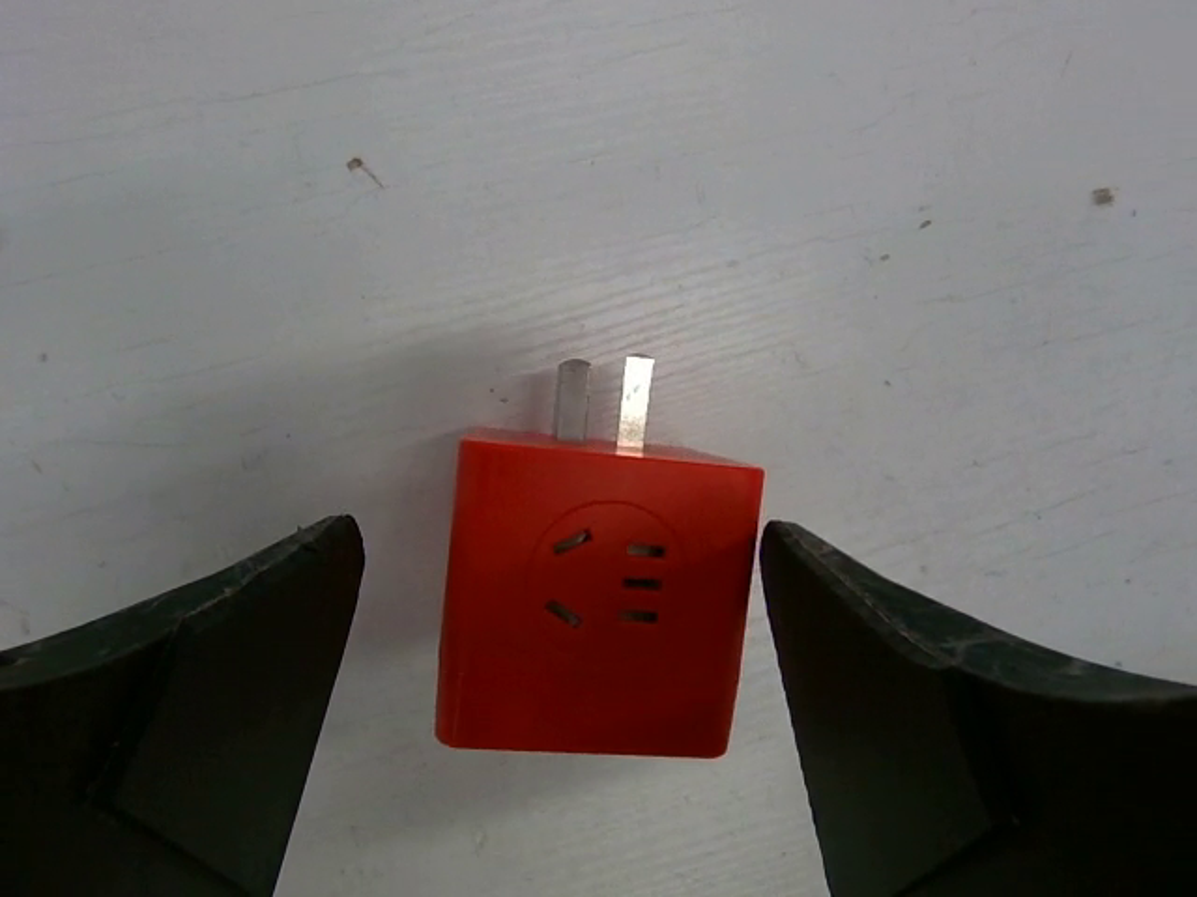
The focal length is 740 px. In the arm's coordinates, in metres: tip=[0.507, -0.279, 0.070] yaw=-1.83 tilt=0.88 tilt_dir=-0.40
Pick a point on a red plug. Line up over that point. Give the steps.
Red plug: pixel (599, 597)
Going straight down, the gripper lands at: (558, 537)
Offset right in the picture ≈ 0.007 m
Offset up in the picture ≈ -0.010 m
Picture right, in the arm's axes = (cos(yaw), sin(yaw)) = (cos(-1.83), sin(-1.83)) = (-0.256, -0.967)
Picture up, in the arm's axes = (-sin(yaw), cos(yaw)) = (0.967, -0.256)
Move = offset right · picture right + offset up · picture up = 0.007 · (-0.256, -0.967) + (-0.010) · (0.967, -0.256) = (-0.011, -0.004) m
Goal = tip + move = (0.507, -0.279) + (-0.011, -0.004) = (0.496, -0.283) m
Length of the move = √((-0.011)² + (-0.004)²) = 0.012 m
Already lined up (within 0.02 m)? 0.012 < 0.02, so yes
